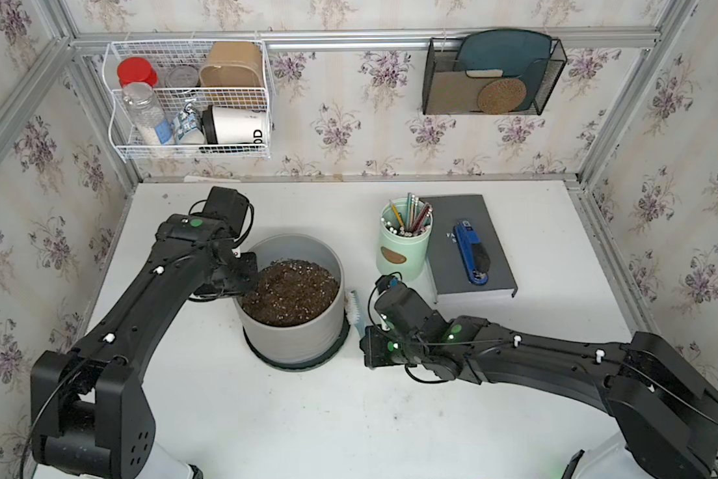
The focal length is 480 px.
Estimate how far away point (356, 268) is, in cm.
105.5
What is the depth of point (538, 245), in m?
1.093
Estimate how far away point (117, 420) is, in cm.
42.5
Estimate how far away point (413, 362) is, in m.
0.712
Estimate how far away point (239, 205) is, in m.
0.706
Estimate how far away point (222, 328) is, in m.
0.959
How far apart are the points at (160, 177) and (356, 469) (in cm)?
86.5
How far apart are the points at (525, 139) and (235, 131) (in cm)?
72.1
